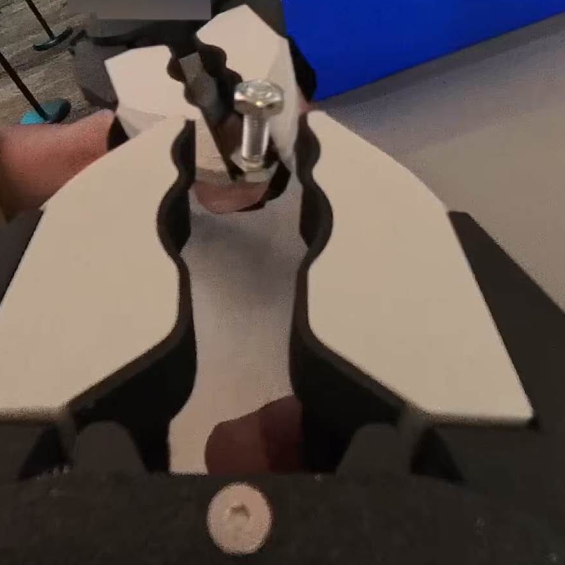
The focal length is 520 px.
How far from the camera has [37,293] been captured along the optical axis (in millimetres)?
77

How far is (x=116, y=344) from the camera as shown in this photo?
7.2cm

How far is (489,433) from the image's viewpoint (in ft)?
0.22

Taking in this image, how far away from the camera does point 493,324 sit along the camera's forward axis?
0.08 m

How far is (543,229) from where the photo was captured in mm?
297

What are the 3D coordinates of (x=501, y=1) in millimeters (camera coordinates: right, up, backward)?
(168, 216, -370)

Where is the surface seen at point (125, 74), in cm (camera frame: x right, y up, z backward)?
(-6.3, 8.4, -19.1)

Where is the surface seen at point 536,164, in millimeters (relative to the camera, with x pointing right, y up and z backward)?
(155, 77, -323)

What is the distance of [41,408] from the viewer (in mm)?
66

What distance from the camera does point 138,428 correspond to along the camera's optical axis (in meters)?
0.08

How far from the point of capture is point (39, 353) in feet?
0.23

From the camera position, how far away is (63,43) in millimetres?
2593
